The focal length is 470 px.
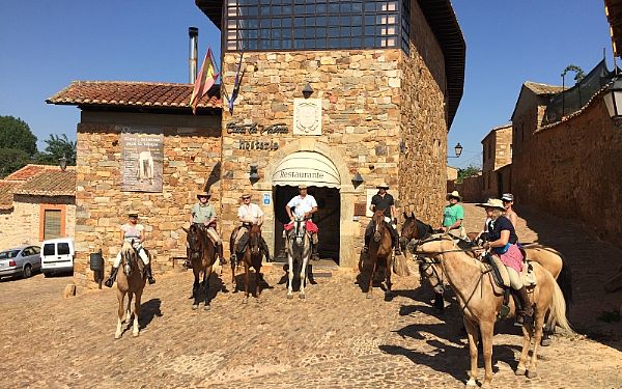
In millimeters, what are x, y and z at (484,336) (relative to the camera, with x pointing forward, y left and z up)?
(5809, -2147, -1756)

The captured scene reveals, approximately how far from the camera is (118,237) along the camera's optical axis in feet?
45.1

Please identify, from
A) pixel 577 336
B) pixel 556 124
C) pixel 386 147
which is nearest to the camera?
pixel 577 336

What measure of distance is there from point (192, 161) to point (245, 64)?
10.7 ft

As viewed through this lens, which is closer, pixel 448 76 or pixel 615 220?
pixel 615 220

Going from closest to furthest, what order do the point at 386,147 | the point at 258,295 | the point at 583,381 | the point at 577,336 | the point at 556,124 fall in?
1. the point at 583,381
2. the point at 577,336
3. the point at 258,295
4. the point at 386,147
5. the point at 556,124

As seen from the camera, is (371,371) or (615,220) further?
(615,220)

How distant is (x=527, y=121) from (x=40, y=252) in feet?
79.4

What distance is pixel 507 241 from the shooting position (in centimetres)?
603

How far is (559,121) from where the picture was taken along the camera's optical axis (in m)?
18.5

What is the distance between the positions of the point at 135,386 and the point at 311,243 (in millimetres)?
4989

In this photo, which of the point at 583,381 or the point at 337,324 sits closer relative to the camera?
the point at 583,381

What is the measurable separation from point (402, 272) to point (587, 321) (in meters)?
4.30

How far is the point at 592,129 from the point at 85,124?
15.5 m

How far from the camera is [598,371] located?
246 inches

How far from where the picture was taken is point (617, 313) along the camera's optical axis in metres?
8.30

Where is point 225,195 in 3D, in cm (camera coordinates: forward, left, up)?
(1279, 233, -3)

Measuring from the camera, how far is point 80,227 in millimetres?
13594

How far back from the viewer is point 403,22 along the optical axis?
12555 millimetres

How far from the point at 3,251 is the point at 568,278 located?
23417mm

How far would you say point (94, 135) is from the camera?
1377cm

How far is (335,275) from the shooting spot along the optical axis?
12.0m

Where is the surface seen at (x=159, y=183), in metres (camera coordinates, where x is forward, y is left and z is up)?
(13.79, 4.46, 0.33)
